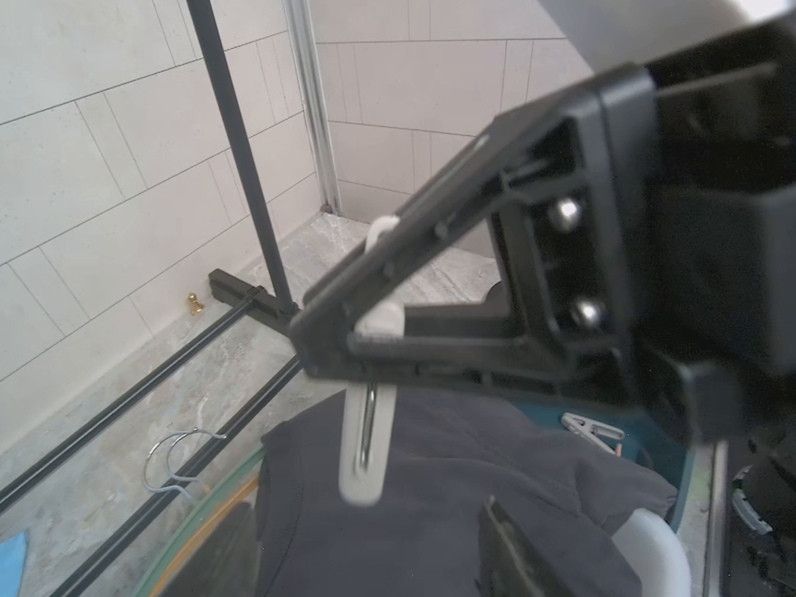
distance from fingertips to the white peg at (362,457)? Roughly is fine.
~1 in
